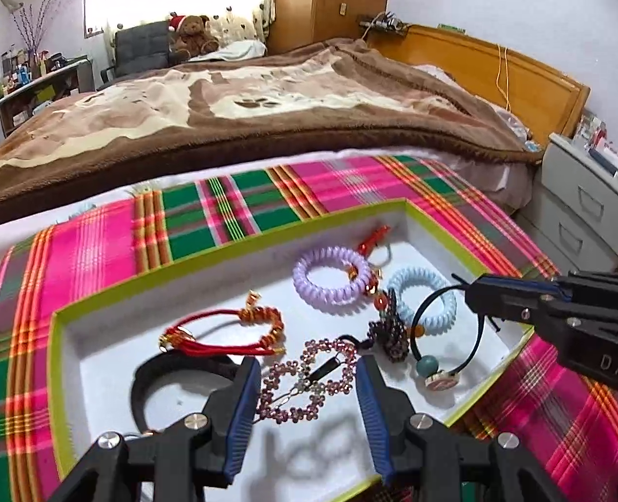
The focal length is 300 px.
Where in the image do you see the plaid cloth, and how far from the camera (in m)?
(105, 254), 0.214 m

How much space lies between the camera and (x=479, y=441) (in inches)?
2.52

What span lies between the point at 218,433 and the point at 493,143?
0.833m

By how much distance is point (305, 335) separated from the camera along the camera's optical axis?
17.5 cm

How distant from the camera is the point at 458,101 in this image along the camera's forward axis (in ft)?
2.856

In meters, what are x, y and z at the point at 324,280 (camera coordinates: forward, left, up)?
(0.210, -0.011, -0.021)

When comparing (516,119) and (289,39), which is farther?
(289,39)

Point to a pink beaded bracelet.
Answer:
(305,381)

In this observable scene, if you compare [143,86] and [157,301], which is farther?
[143,86]

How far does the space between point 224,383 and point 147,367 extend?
44 millimetres

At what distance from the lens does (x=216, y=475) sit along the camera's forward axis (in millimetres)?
58

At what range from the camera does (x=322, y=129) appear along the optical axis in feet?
1.563

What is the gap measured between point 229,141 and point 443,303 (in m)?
0.374

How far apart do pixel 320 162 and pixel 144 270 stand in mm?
230

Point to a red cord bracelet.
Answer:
(223, 332)

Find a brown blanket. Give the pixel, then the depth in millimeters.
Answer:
[261,97], 843 millimeters

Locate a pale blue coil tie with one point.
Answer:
(423, 301)

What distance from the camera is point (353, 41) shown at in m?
1.558

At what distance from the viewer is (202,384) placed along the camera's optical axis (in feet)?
0.474

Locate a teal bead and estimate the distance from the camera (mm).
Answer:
(428, 366), 152 mm

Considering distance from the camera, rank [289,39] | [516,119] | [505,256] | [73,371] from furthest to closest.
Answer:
1. [289,39]
2. [516,119]
3. [505,256]
4. [73,371]

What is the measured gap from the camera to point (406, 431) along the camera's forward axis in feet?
0.228

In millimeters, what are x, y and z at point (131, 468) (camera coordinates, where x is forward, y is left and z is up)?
(55, 49, -57)
